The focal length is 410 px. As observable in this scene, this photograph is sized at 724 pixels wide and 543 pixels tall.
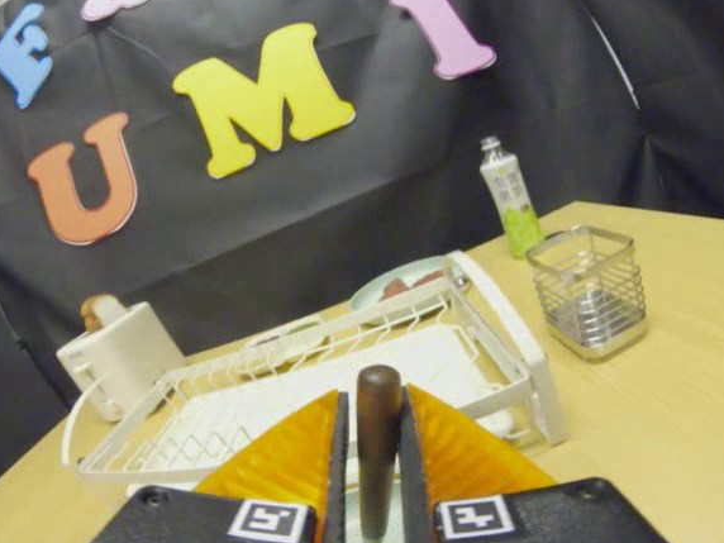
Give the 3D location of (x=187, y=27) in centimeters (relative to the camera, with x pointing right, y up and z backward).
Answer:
(-41.9, 64.2, -72.3)

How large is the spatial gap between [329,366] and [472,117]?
0.703m

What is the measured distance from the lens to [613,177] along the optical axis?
875 mm

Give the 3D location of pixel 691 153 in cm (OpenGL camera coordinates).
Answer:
(82.5, 30.7, -72.1)

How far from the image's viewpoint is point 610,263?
0.285 metres

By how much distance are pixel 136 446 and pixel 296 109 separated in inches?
31.19

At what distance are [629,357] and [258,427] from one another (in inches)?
14.73

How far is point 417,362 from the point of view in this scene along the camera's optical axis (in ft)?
1.434

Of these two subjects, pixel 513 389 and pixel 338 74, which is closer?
pixel 513 389

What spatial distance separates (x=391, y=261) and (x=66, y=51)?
3.446 ft

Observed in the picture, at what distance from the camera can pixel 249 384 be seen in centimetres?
52.6

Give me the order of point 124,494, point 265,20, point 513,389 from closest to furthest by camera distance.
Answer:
point 513,389 < point 124,494 < point 265,20

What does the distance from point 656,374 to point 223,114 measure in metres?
0.902

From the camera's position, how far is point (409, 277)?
0.756 m

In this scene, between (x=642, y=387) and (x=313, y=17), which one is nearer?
(x=642, y=387)

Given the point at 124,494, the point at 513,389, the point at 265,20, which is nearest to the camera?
the point at 513,389

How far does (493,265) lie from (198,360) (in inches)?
23.66

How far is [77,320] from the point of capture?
84.2 cm

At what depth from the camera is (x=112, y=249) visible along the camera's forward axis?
820mm

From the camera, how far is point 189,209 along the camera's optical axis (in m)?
0.826

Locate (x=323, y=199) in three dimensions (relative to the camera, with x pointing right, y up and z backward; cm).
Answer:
(-8.3, 17.5, -85.4)

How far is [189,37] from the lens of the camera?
732mm

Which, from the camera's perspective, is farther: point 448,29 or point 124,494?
point 448,29
